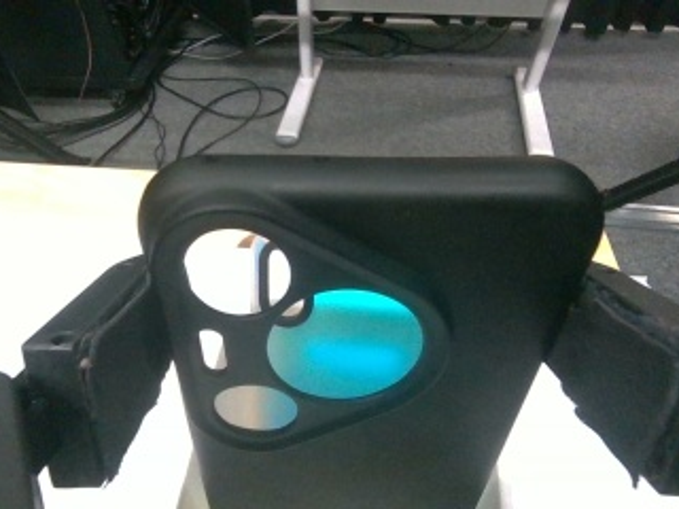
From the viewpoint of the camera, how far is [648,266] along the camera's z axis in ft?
3.988

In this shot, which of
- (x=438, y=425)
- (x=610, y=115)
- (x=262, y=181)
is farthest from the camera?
(x=610, y=115)

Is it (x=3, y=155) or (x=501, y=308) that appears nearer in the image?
(x=501, y=308)

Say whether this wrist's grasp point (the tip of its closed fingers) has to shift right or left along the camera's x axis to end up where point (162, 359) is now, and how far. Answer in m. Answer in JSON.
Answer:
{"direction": "left", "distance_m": 0.036}

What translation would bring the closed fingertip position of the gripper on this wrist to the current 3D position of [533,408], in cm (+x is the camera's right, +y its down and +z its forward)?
(10.4, 7.8, 14.5)

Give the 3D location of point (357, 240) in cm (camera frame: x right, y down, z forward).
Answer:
(0.3, -0.2, 7.5)

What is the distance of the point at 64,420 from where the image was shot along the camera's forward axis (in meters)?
0.066

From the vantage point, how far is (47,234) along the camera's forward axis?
1.068 feet

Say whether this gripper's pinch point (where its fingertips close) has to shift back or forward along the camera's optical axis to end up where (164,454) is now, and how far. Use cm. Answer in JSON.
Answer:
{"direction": "forward", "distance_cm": 11.5}

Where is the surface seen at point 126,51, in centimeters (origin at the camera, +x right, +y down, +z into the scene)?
(-69.2, -65.8, 144.4)

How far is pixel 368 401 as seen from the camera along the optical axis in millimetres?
93

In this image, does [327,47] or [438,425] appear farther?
[327,47]

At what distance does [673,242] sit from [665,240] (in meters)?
0.019

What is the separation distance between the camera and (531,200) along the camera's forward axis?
0.074m

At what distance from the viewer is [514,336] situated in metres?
0.087

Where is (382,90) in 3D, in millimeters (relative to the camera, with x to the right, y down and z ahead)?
(151, -579, 1634)

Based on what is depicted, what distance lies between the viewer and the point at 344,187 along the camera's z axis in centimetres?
7.2

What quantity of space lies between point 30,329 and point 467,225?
0.295 meters

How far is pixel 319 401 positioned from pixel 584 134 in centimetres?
164.7

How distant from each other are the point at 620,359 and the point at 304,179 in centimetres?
5.8

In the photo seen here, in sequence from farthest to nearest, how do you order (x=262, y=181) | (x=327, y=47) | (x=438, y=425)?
(x=327, y=47)
(x=438, y=425)
(x=262, y=181)

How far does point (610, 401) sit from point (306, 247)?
0.184 feet

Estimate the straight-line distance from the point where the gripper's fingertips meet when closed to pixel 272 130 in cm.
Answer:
144.9

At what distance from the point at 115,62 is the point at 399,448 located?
1.577 meters

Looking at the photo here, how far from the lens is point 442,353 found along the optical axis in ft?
0.281

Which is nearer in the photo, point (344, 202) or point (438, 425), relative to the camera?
point (344, 202)

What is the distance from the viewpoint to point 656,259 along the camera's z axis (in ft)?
4.022
